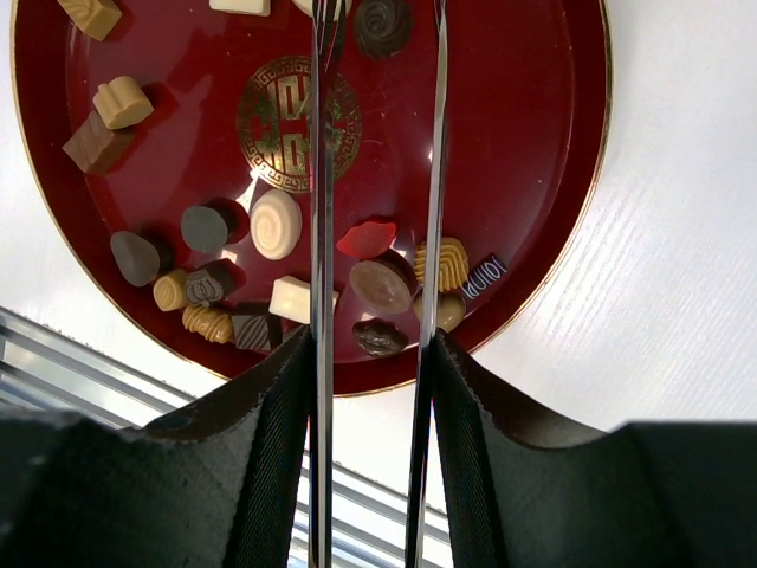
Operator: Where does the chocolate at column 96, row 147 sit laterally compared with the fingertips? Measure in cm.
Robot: For the fingers to line up with the chocolate at column 96, row 147, the hand should shift 15.4 centimetres left.
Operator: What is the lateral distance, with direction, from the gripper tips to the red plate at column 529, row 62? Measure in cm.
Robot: In the left-right direction, the red plate is displaced from the claw by 7.3 centimetres right.
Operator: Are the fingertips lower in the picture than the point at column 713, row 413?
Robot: No.
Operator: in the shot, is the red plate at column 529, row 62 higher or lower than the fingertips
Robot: In the shot, the red plate at column 529, row 62 appears higher than the fingertips.
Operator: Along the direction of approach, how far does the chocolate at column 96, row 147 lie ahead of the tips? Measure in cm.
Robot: For the fingertips to be even with the chocolate at column 96, row 147, the arm must advance 13.7 centimetres.
